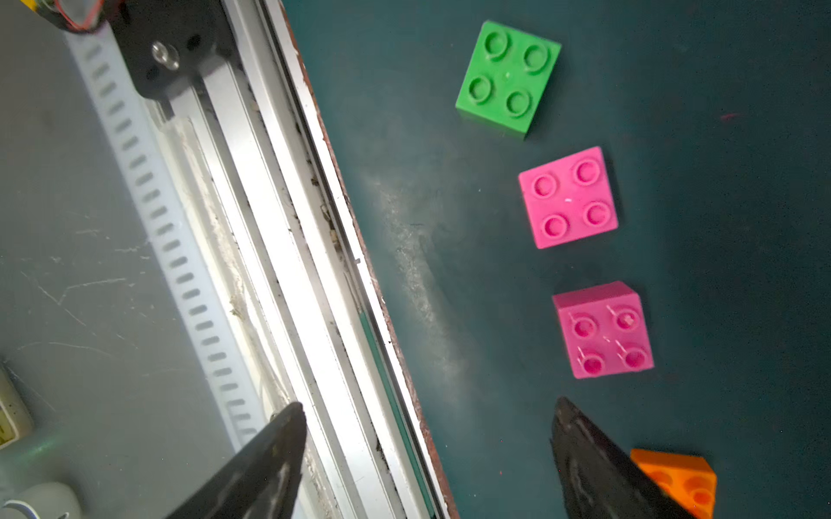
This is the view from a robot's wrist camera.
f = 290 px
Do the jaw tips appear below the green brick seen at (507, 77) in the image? yes
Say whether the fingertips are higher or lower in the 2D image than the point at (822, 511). higher
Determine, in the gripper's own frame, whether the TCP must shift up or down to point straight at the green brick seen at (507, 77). up
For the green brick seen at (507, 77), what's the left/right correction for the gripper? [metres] 0.03 m to the right
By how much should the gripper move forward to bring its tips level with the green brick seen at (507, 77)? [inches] 3 in
